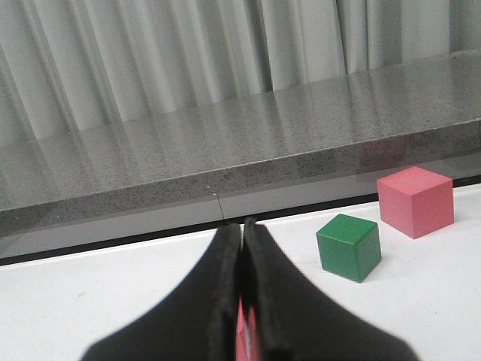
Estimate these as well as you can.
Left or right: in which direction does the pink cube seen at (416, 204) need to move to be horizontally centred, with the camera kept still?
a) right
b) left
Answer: b) left
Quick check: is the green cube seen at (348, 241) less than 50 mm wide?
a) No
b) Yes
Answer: a) No
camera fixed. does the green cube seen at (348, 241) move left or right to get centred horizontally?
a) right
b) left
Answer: b) left
